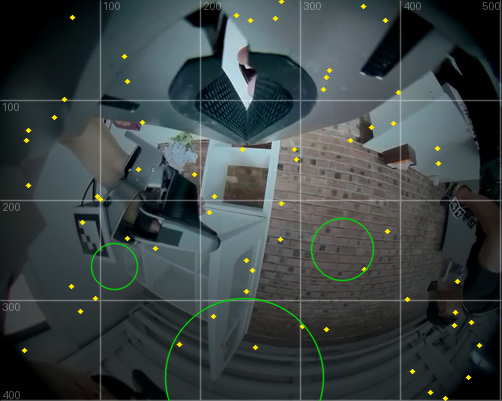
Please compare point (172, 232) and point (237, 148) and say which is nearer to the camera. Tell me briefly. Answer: Point (172, 232) is closer.
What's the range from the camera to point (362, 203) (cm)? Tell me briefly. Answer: 63 centimetres, roughly.
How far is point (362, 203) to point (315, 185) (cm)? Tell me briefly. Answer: Best guess: 36 centimetres.
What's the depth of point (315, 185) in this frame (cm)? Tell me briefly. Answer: Close to 69 centimetres.
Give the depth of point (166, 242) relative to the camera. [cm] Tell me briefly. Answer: It's roughly 12 centimetres from the lens.
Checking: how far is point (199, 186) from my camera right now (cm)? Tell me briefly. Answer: Roughly 82 centimetres from the viewpoint.
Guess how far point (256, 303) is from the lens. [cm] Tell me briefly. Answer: It's about 74 centimetres away.
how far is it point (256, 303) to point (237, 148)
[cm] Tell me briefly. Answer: Somewhere around 102 centimetres.
